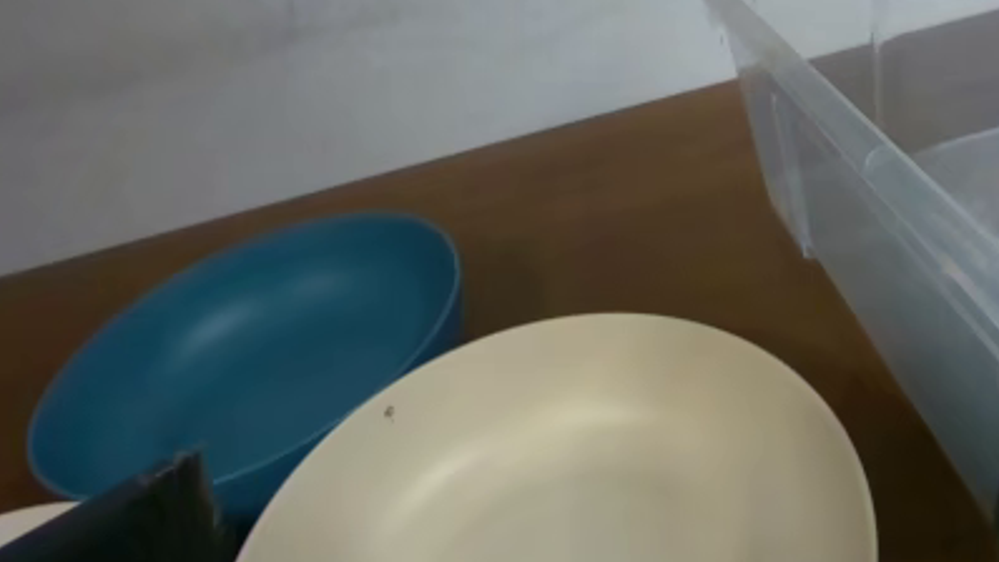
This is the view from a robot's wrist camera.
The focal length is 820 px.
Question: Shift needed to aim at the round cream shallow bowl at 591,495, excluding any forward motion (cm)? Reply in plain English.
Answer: I'd say 1.0 centimetres to the left and 16.6 centimetres down.

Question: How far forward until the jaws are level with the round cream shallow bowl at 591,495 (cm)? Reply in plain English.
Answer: 16.1 centimetres ahead.

